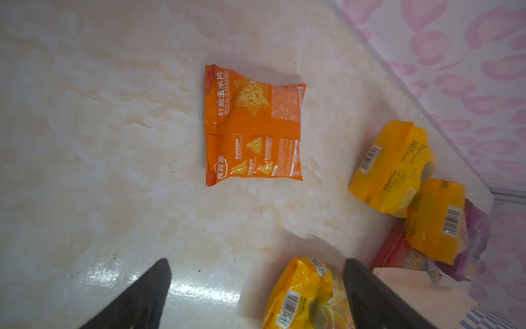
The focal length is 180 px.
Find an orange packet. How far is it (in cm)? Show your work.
Location: (253, 112)
Edges: (204, 125), (300, 127)
Span in the image = sqrt((300 - 204)^2 + (127 - 125)^2) = 96 px
Physical span ≈ 12.1 cm
Distance = focal length * physical span / span in the image = 180 * 12.1 / 96 = 22.7 cm
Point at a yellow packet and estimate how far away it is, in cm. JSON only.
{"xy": [397, 165], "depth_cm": 27.8}
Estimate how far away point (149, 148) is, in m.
0.21
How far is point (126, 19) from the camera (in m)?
0.19
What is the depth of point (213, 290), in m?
0.25
